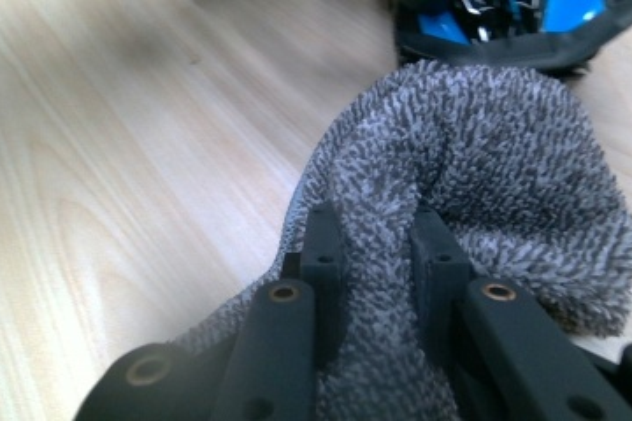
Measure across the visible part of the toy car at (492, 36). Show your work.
Real size ≈ 5.7 cm
Edges: (395, 36), (615, 36)
Size in the image = 615 - 395 = 220 px
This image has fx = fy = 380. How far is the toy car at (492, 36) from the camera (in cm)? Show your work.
Distance = focal length * real size / size in the image = 380 * 5.7 / 220 = 9.8 cm
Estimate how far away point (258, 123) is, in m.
0.151
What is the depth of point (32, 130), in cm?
17.5
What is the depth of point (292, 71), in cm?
15.8
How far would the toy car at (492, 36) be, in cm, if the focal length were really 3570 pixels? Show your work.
Distance = focal length * real size / size in the image = 3570 * 5.7 / 220 = 92.5 cm
